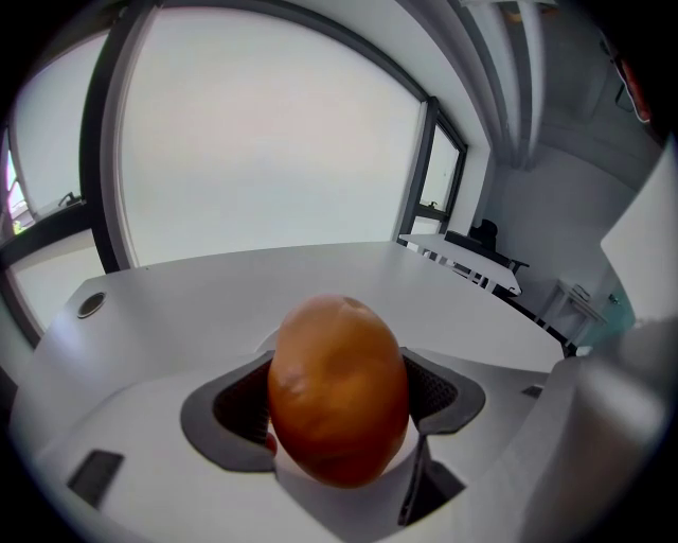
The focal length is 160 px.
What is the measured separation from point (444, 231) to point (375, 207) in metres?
1.202

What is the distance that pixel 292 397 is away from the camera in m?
0.063

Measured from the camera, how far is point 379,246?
51.2cm

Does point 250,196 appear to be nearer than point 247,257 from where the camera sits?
No

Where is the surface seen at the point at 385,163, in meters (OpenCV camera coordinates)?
(0.289, -0.672, 0.861)

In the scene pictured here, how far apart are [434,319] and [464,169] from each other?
199.0 cm

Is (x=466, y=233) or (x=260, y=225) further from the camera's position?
(x=466, y=233)

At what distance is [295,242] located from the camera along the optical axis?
0.785 metres

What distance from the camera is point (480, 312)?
262 millimetres

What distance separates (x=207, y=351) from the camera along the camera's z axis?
0.132 m

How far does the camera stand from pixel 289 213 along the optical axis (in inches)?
27.39

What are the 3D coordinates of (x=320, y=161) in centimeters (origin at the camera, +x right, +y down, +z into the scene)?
(-8.2, -51.1, 65.2)

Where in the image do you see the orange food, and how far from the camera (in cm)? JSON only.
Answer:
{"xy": [340, 387], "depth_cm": 6.2}

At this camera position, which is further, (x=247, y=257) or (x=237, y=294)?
(x=247, y=257)

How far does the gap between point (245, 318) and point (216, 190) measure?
1.872 feet

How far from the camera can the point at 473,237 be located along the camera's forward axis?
61.94 inches

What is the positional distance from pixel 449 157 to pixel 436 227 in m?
0.759

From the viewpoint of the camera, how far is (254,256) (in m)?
0.331
